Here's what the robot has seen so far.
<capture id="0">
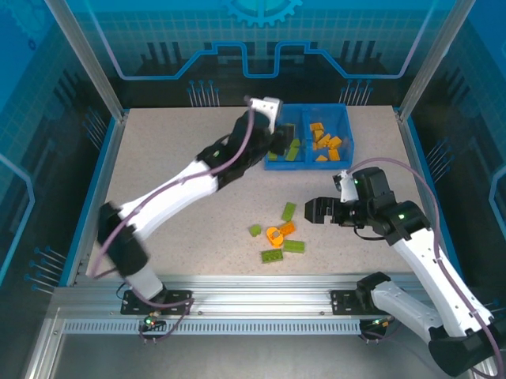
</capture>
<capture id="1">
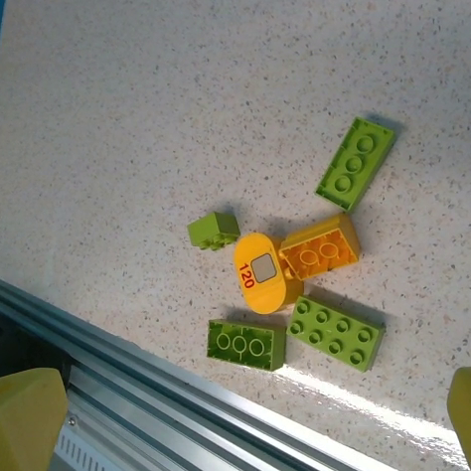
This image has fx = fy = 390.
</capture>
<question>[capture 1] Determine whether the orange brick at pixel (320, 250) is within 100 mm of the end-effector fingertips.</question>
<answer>no</answer>
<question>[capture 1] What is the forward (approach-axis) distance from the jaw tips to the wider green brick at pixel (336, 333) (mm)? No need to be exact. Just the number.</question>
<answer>149</answer>
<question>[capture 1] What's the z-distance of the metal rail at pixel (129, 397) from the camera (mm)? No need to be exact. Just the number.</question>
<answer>409</answer>
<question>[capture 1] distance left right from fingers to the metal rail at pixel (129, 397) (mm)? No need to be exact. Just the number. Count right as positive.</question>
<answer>-130</answer>
